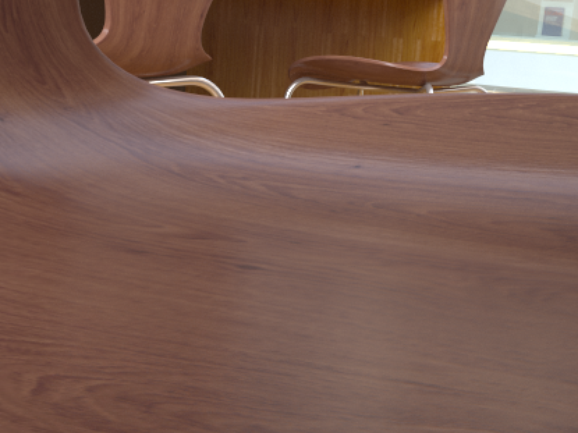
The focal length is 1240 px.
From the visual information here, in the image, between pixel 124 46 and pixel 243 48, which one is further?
pixel 243 48

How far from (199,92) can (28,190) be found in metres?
2.96

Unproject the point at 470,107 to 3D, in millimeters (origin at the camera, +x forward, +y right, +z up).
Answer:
(396, 58, 35)

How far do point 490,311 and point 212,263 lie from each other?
0.20ft

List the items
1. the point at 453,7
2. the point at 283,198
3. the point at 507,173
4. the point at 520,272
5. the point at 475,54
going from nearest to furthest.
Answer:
the point at 520,272, the point at 283,198, the point at 507,173, the point at 453,7, the point at 475,54

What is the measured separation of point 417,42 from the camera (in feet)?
9.55

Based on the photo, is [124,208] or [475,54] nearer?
[124,208]

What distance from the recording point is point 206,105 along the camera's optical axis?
0.39 metres

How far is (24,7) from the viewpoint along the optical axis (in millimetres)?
338

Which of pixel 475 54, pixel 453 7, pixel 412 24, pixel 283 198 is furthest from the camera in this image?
pixel 412 24

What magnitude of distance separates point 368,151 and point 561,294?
15 centimetres

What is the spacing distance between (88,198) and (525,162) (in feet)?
0.45

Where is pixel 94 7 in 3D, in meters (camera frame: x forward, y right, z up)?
(2.89, -0.45, 0.49)

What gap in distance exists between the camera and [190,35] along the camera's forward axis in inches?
60.0

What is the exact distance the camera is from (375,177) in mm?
360

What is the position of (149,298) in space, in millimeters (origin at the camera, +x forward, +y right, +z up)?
(212, -24, -14)

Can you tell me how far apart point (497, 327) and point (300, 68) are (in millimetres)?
2131

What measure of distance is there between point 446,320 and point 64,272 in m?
0.07

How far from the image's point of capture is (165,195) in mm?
319

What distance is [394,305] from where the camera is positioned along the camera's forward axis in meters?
0.22

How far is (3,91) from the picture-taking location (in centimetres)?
33

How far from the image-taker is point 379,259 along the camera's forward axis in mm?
268

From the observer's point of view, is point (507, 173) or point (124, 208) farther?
point (507, 173)
